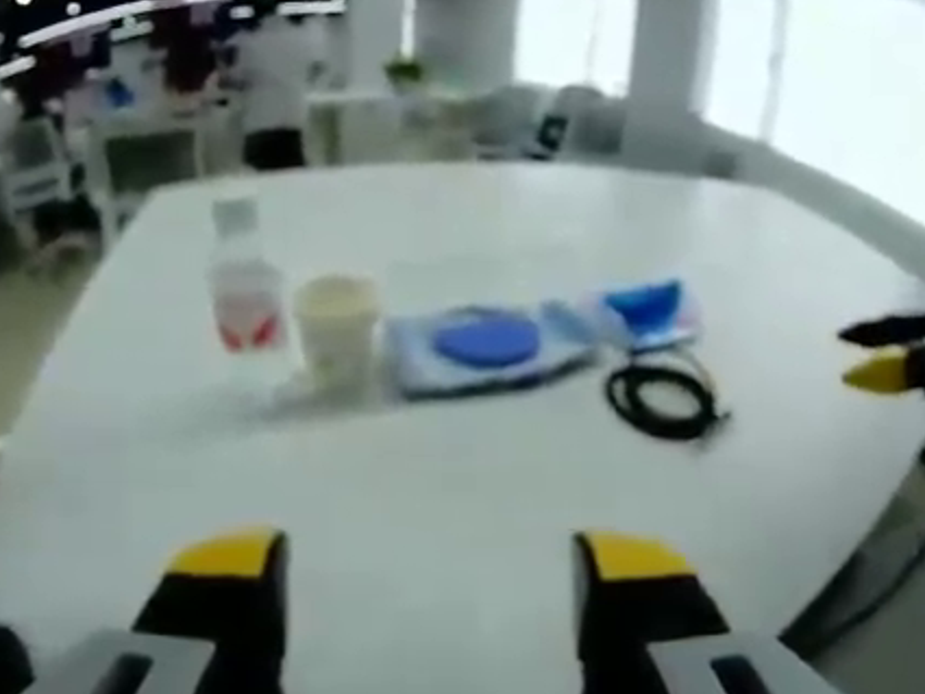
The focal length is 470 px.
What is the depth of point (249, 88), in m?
2.21
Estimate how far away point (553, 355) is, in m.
0.43
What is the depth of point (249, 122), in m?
2.34
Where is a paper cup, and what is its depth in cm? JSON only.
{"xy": [336, 307], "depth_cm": 35.4}
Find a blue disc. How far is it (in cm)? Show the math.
Position in the image: (497, 340)
Endpoints: (434, 341), (540, 341)
Size in pixels = 540 − 434 = 106 px
Physical size ≈ 10.5 cm
Distance = focal length × physical size / size in pixels = 470 × 10.5 / 106 = 46.6 cm
